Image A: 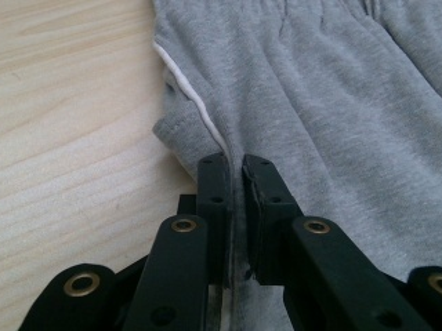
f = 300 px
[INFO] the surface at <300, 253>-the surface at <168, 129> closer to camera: surface at <300, 253>
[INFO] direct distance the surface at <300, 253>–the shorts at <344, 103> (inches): 4.4
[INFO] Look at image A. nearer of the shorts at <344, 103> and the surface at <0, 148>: surface at <0, 148>
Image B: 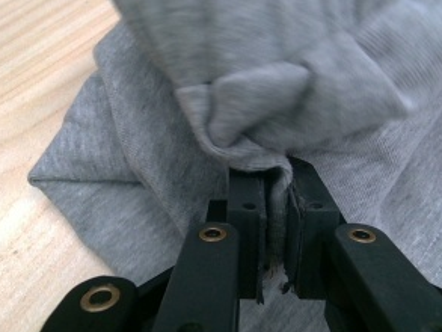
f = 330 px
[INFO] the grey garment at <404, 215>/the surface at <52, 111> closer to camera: grey garment at <404, 215>
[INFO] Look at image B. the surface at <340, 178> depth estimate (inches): 3.8
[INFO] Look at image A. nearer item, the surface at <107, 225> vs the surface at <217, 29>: surface at <107, 225>
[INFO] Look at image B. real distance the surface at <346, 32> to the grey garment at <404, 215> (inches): 2.4
